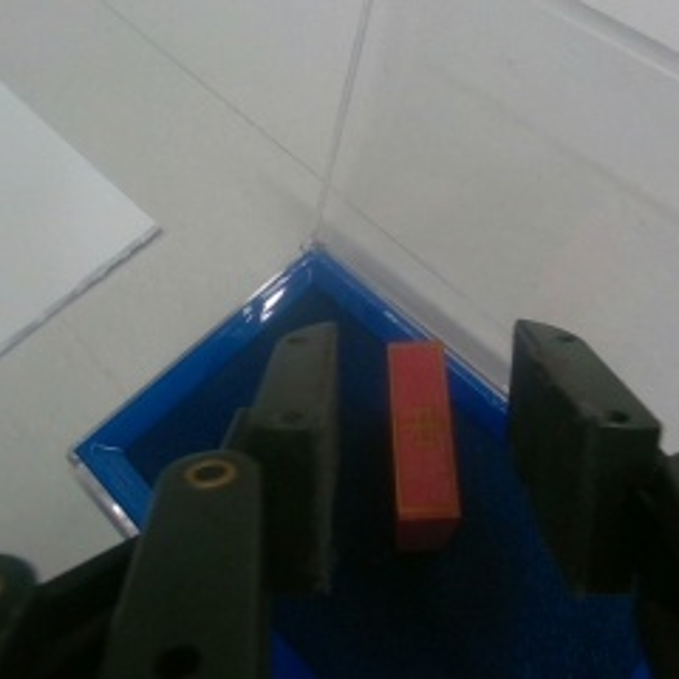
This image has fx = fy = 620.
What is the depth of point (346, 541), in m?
0.138
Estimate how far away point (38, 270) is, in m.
0.191
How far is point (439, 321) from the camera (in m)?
0.180
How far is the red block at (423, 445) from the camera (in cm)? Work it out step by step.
Physical size: about 1.0 cm
Opposite edges: (393, 447), (455, 443)
Size in pixels = sqrt((455 - 393)^2 + (447 - 443)^2) = 62 px
Depth = focal length * physical size / size in pixels = 620 * 1.0 / 62 = 10.0 cm
